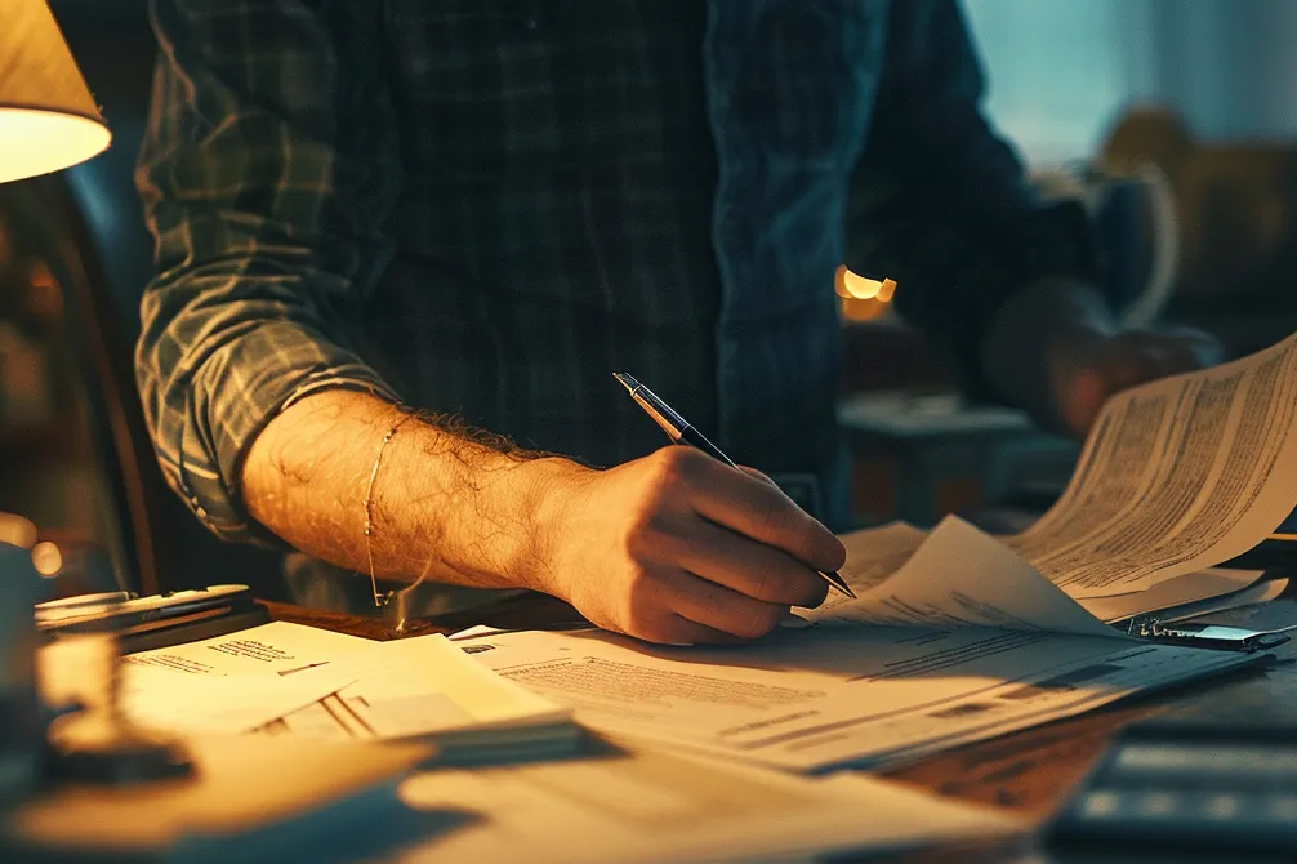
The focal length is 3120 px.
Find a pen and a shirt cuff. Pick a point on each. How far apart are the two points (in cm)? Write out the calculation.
Pen: at (695, 442), depth ≈ 137.8 cm
Shirt cuff: at (249, 412), depth ≈ 153.4 cm
Difference in the image plane ≈ 22.0 cm
Depth difference = 153.4 − 137.8 = 15.6 cm
Distance = √(difference in the image plane² + depth difference²) = √(22.0² + 15.6²) = 27.0 cm
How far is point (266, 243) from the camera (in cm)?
163.9
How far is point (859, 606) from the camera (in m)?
1.37
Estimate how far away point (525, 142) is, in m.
1.74
